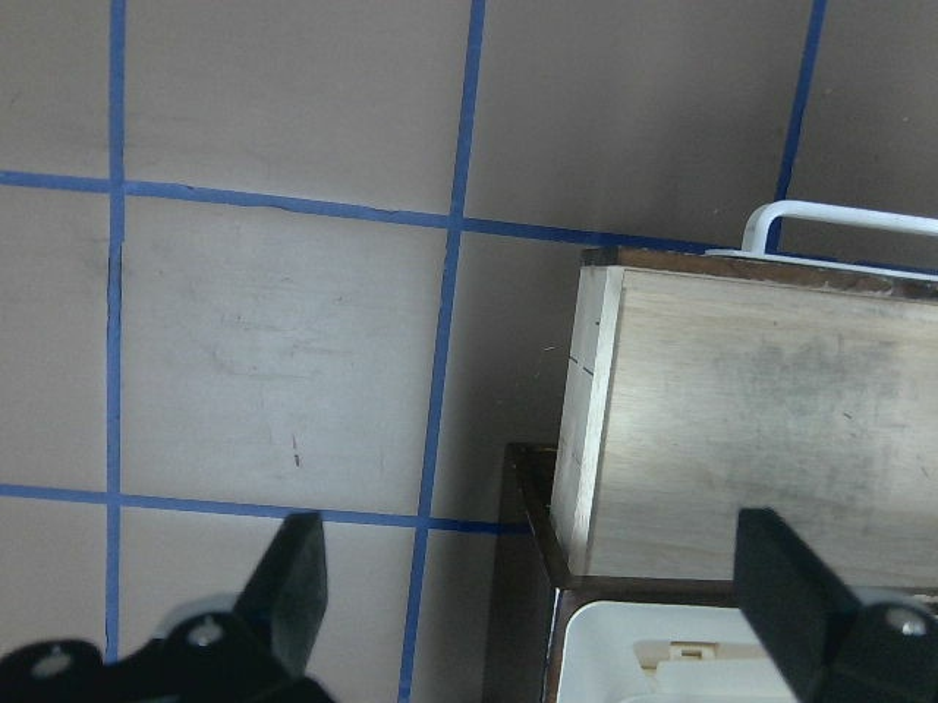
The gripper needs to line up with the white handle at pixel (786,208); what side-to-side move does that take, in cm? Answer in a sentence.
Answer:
The lateral move that lines the hand up with the white handle at pixel (786,208) is 14.4 cm right.
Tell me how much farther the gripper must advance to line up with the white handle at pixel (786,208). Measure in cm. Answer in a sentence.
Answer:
Along the tool axis, the white handle at pixel (786,208) sits beyond the tool tip by 22.2 cm.
